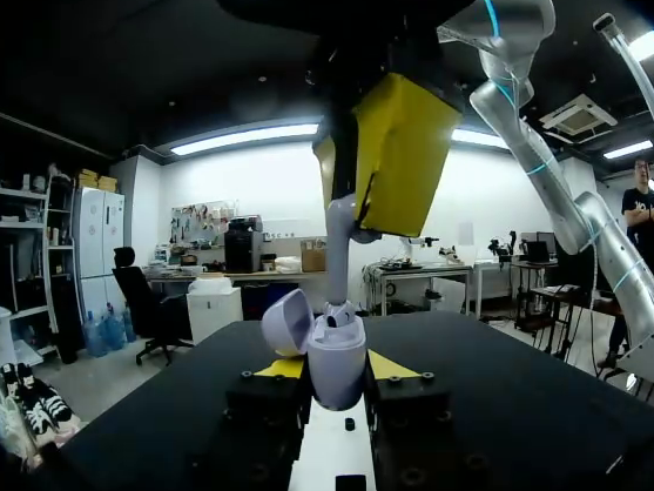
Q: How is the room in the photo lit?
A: By bright ceiling lights
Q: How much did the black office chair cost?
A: The photo can't show what the chair cost.
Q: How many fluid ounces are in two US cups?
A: There are 16 US fluid ounces in two US cups.
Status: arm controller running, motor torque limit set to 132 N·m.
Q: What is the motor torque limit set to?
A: The motor torque limit is set to 132 N·m.
Q: Which of the spot at <254, 113> or the earbud case @ <336, 369> is the shorter distance from the camera?
A: The earbud case @ <336, 369>.
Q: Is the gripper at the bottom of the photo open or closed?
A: It is closed around an object.
